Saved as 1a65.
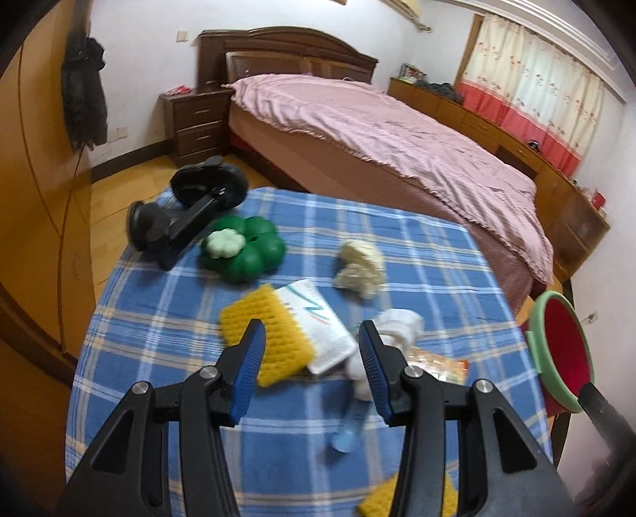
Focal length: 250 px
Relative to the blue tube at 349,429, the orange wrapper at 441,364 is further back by 3.4 cm.
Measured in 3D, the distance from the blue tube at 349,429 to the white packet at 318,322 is 10.1 cm.
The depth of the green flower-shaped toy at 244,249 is 24.5 cm.
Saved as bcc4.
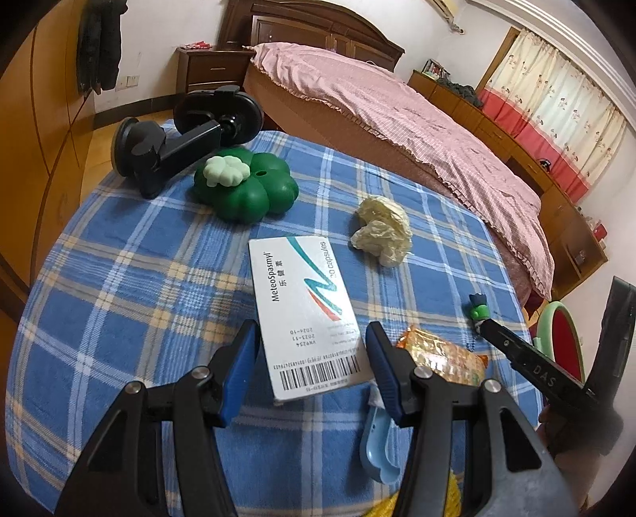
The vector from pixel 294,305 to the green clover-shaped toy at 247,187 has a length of 11.4 cm.
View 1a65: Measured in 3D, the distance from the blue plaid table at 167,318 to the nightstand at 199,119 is 155.8 cm.
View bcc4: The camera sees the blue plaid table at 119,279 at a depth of 13.3 cm.
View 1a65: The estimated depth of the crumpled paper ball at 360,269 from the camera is 25.2 cm.
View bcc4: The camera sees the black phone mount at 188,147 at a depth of 18.0 cm.
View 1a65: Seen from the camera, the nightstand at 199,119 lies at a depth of 125.4 cm.
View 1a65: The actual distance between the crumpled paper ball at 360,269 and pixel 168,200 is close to 29.9 cm.
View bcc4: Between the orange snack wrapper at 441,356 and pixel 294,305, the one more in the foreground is pixel 294,305.
